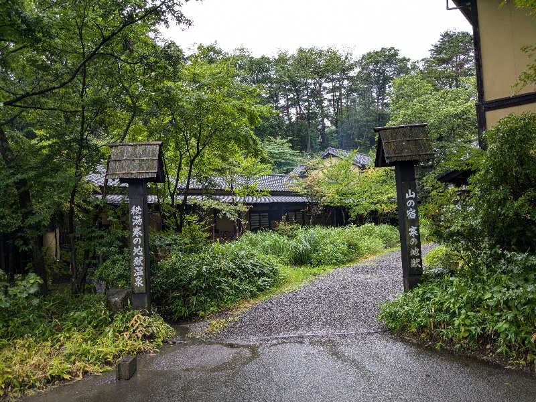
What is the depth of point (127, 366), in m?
4.17
